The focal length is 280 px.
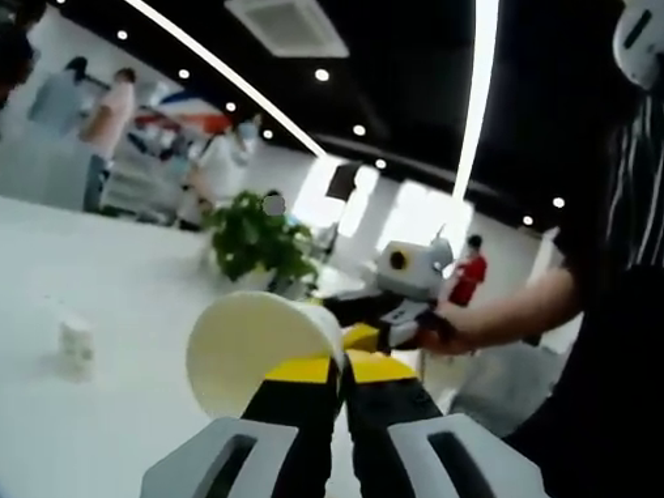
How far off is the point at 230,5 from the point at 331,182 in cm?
193.9

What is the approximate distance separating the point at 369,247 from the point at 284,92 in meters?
3.414

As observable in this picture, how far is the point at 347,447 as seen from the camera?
36.9cm

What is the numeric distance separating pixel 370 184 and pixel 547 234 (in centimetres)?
395.3

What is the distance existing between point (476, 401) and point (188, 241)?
4.905 feet

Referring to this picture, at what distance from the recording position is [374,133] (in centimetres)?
463.8

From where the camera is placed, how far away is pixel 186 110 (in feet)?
14.629

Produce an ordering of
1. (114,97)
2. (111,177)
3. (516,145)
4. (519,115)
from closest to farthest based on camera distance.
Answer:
(114,97), (111,177), (519,115), (516,145)

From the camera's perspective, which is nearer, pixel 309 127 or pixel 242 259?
pixel 242 259

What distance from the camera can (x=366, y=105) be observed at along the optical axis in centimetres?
374.0

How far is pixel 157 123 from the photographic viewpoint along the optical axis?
4.018 m

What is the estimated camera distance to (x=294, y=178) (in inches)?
240.93

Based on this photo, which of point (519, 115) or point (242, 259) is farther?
point (519, 115)

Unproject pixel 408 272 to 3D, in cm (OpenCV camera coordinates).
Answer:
(8.6, 2.7, 30.5)

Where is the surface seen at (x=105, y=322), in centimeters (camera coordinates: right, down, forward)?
(-41.3, 14.0, 36.9)

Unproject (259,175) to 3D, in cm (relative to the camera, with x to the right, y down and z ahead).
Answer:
(-174.5, -174.2, 636.1)

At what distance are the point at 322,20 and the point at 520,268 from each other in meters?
5.375

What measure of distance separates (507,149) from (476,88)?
178.9 centimetres

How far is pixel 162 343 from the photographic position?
1.396 ft

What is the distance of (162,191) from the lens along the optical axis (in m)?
2.169

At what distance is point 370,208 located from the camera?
5.755m

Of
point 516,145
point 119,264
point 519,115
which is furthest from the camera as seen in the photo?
point 516,145

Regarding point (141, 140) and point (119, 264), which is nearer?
point (119, 264)
